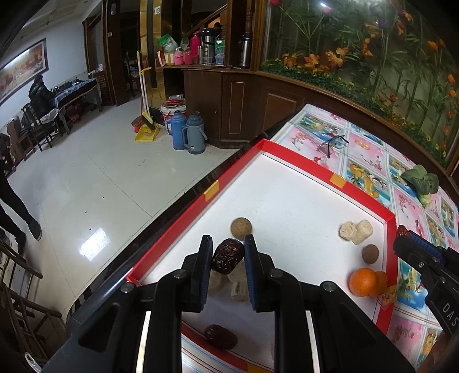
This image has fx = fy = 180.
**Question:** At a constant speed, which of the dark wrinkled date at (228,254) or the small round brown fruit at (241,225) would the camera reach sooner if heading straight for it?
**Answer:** the dark wrinkled date

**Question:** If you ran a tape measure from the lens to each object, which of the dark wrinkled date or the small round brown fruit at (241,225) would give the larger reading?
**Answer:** the small round brown fruit

